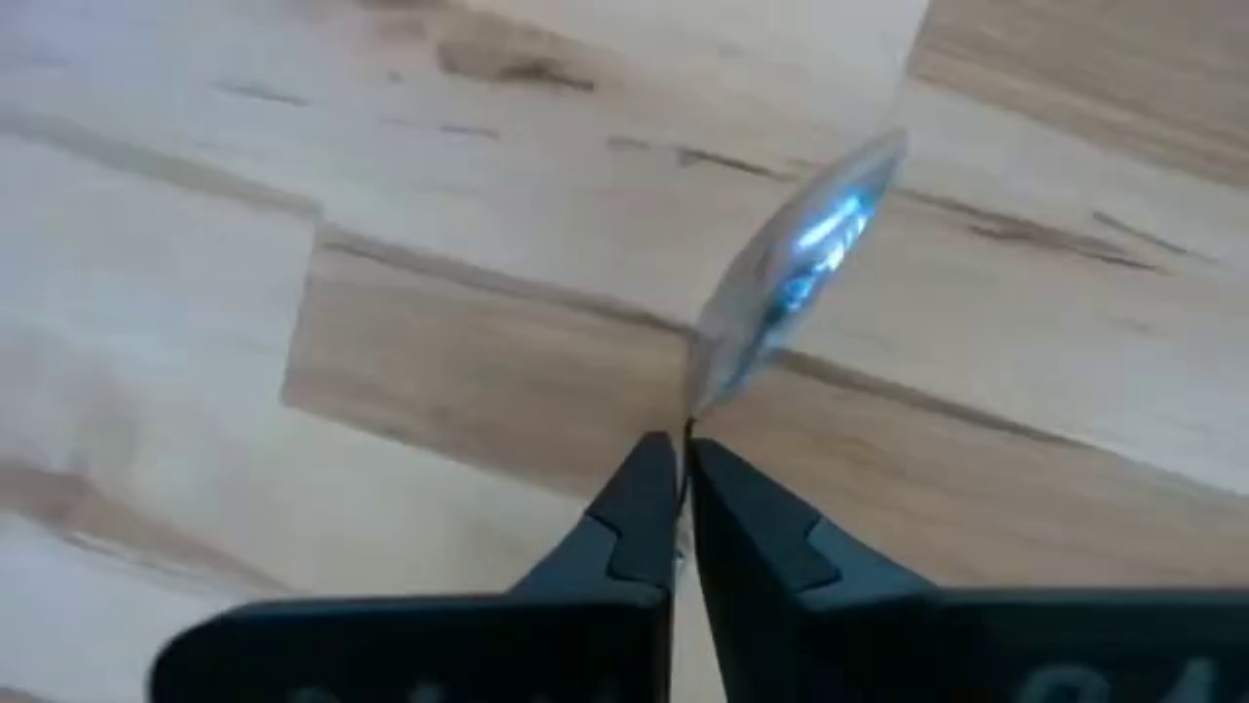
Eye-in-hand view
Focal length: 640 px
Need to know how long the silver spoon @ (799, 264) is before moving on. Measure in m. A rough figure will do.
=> 0.06 meters.
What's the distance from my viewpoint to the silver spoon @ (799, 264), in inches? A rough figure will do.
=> 5 inches.
